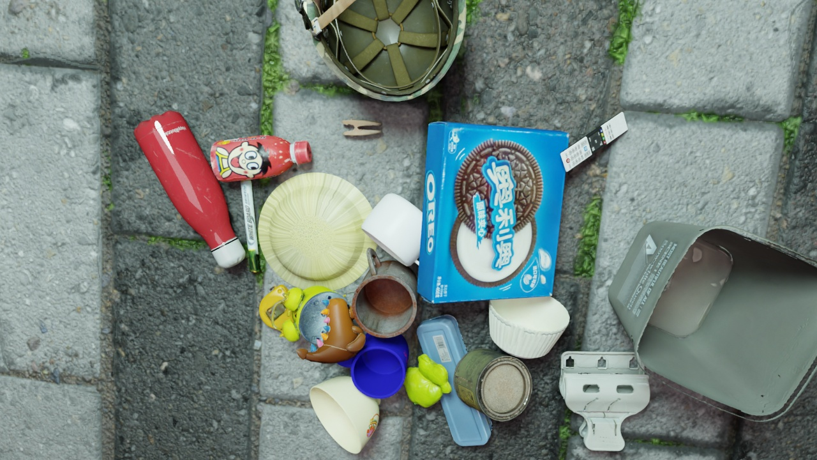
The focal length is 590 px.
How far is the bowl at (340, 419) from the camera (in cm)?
89.4
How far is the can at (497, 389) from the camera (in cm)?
84.5
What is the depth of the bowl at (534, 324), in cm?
84.6
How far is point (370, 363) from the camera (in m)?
0.84
